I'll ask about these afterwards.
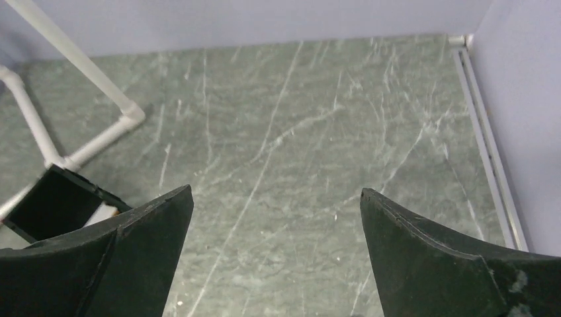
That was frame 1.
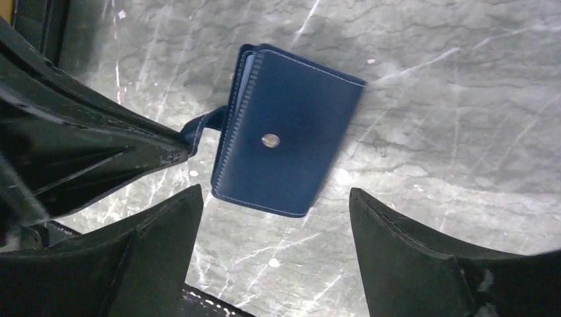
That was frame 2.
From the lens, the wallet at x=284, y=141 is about one hundred seventy-eight millimetres away.
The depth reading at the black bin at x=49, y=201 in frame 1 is five hundred eight millimetres.
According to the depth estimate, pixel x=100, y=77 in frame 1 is five hundred sixteen millimetres from the camera.
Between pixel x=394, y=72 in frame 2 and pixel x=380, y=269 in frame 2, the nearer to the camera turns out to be pixel x=380, y=269 in frame 2.
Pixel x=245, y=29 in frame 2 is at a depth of one hundred ninety-nine millimetres.
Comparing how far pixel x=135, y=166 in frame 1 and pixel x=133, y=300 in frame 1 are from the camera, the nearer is pixel x=133, y=300 in frame 1.
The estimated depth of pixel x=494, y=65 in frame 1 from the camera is five hundred sixty-seven millimetres.
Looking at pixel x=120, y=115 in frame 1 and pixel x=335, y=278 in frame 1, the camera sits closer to pixel x=335, y=278 in frame 1.
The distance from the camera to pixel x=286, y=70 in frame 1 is six hundred forty-nine millimetres.
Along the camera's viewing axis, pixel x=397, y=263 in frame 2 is eighty-five millimetres out.
